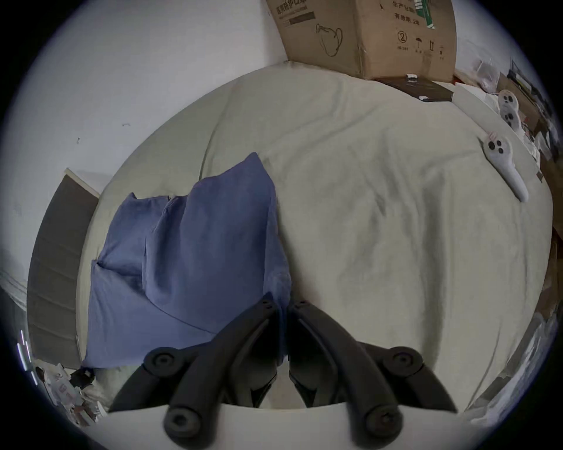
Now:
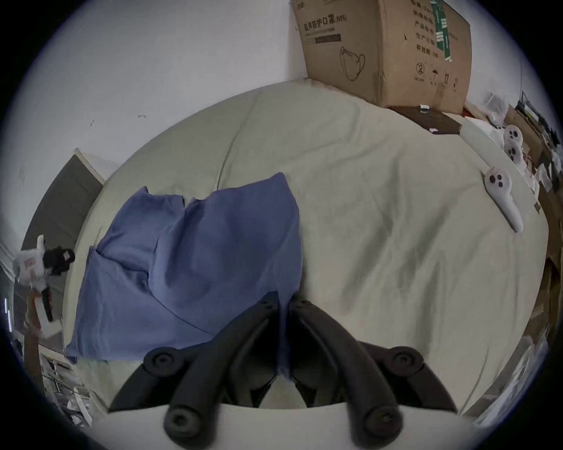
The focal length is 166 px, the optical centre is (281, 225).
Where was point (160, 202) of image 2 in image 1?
[148, 205]
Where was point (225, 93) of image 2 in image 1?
[204, 88]
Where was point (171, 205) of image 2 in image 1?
[157, 206]
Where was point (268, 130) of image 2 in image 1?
[247, 117]
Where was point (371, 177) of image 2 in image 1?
[358, 151]
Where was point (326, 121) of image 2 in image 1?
[307, 100]
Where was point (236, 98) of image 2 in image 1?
[215, 90]
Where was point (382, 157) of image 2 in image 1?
[370, 129]
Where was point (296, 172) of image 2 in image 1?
[278, 155]
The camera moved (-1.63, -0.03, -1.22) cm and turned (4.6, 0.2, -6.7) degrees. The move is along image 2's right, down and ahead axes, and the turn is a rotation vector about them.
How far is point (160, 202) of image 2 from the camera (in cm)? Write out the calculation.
In image 1: (148, 205)
Lens distortion: too large to triangulate
Depth ≈ 23.6 cm
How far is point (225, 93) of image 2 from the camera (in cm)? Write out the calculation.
In image 1: (204, 88)
Lens distortion: too large to triangulate
Depth ≈ 65.7 cm
